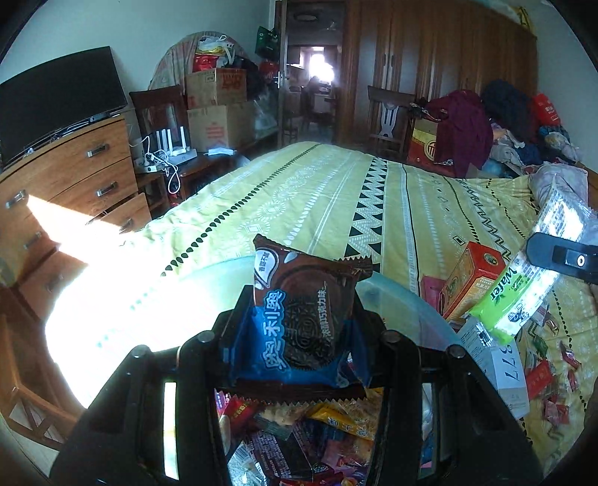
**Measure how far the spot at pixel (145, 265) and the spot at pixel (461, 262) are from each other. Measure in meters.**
0.577 metres

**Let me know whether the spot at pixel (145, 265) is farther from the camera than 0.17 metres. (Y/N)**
Y

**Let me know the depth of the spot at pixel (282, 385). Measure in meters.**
0.076 metres

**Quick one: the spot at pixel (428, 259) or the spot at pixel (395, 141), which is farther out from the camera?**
the spot at pixel (395, 141)

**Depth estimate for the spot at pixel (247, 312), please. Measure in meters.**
0.092 metres

